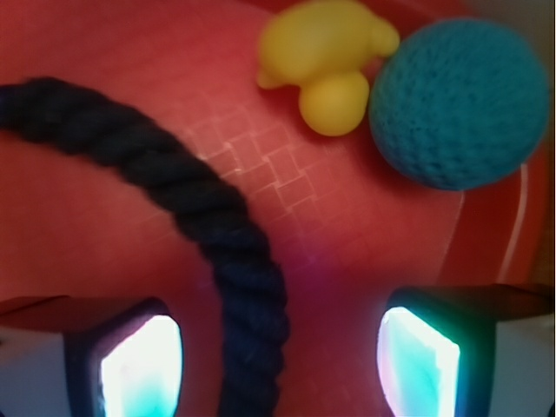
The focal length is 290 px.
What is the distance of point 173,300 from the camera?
8.6cm

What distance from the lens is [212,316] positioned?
0.087 metres

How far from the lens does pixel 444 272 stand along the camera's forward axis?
9.1cm

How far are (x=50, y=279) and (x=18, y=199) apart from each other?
0.026 metres

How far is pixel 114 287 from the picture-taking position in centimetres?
8.4

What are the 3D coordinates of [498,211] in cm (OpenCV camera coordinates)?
(6.9, 0.0, 8.0)

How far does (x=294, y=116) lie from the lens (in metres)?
0.085

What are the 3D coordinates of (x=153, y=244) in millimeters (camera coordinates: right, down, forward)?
(-33, 9, 85)

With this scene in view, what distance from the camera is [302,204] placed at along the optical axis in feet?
0.286

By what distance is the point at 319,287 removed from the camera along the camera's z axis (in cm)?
9.0

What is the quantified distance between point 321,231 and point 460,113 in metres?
0.047

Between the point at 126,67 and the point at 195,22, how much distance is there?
0.95 inches

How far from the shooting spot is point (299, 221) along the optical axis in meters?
0.088

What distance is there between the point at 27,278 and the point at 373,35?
117 millimetres

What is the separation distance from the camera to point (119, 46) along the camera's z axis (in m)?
0.079

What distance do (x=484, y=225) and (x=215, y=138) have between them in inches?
3.35

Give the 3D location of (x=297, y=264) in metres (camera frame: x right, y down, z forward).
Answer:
(0.010, 0.016, 0.088)

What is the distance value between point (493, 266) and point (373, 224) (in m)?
0.036
